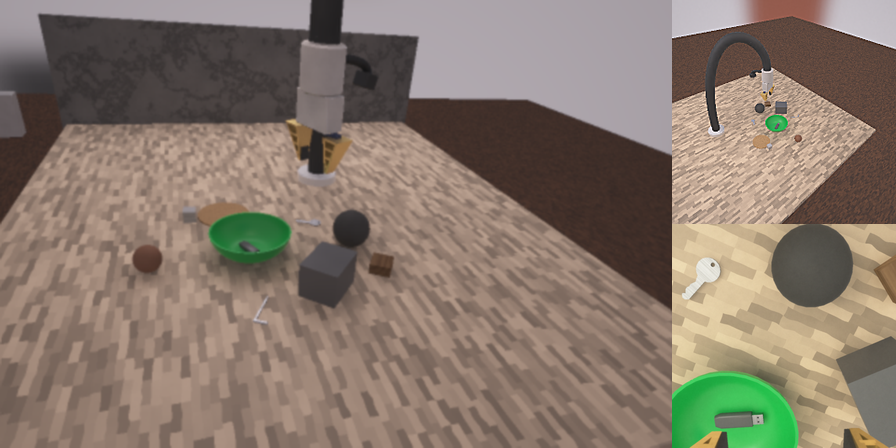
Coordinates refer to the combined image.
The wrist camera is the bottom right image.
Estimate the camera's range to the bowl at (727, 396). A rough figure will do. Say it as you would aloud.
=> Thirty centimetres
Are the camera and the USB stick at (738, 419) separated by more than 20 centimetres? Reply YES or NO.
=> YES
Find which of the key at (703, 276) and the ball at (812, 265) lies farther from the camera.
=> The key
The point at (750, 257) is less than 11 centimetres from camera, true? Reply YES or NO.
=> NO
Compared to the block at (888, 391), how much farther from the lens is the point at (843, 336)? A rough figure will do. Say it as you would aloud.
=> Four centimetres
